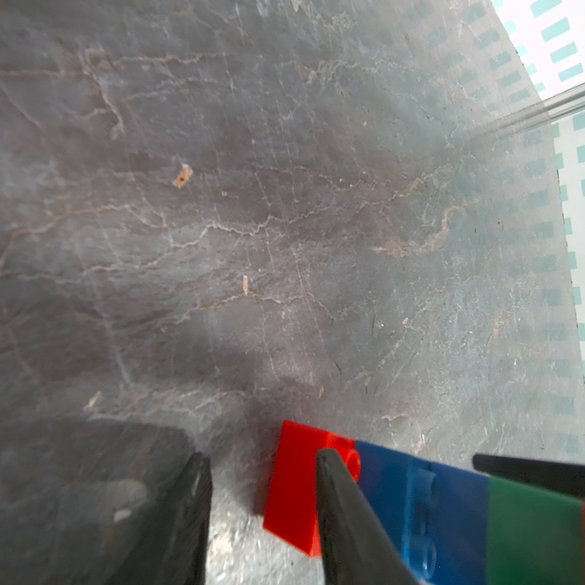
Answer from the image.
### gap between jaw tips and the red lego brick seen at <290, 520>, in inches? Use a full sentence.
Distance from the claw tips to the red lego brick seen at <290, 520> is estimated at 0.9 in.

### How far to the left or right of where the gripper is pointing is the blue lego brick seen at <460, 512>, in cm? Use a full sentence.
In the left-right direction, the blue lego brick seen at <460, 512> is displaced from the claw by 5.5 cm to the right.

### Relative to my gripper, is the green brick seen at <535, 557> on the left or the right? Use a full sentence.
Measured against the claw, the green brick seen at <535, 557> lies right.

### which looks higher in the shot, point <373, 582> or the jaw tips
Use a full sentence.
The jaw tips are higher in the shot.

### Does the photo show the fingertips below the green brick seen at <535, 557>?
No.

